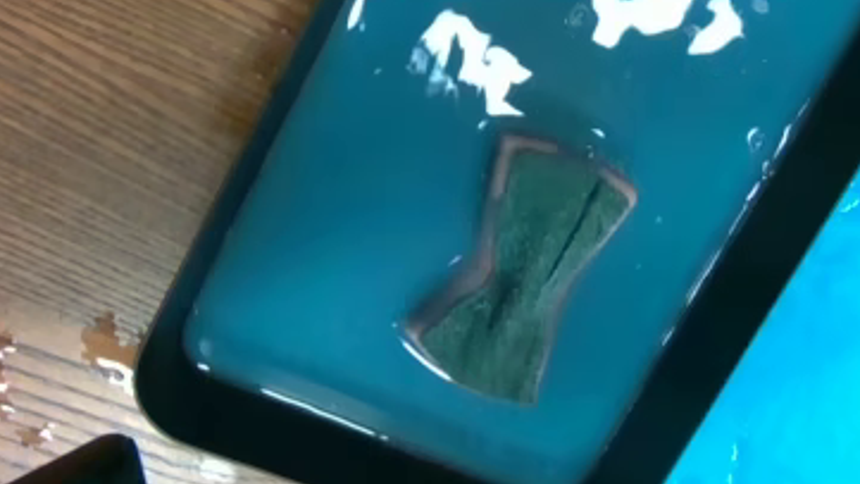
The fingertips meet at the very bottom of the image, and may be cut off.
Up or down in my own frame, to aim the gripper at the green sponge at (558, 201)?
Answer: The gripper should go down.
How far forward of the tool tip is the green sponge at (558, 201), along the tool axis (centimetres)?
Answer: About 16.7 centimetres along the axis.
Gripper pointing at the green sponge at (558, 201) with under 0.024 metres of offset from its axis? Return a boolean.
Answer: False
